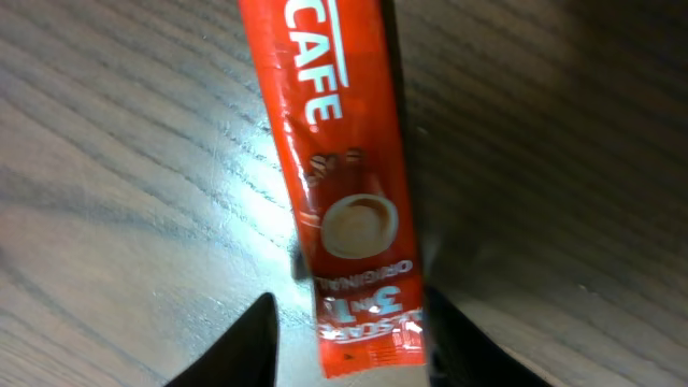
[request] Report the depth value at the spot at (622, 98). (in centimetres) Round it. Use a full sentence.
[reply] Looking through the camera, the spot at (622, 98) is about 7 centimetres away.
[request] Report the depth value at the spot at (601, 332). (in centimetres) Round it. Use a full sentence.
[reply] Looking through the camera, the spot at (601, 332) is about 9 centimetres away.
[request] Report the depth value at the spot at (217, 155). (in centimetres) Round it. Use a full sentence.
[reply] Looking through the camera, the spot at (217, 155) is about 10 centimetres away.
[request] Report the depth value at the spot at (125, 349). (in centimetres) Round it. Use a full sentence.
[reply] Looking through the camera, the spot at (125, 349) is about 13 centimetres away.
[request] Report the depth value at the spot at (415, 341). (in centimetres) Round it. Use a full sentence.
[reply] Looking through the camera, the spot at (415, 341) is about 9 centimetres away.
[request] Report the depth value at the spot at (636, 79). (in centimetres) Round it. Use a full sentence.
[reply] Looking through the camera, the spot at (636, 79) is about 7 centimetres away.
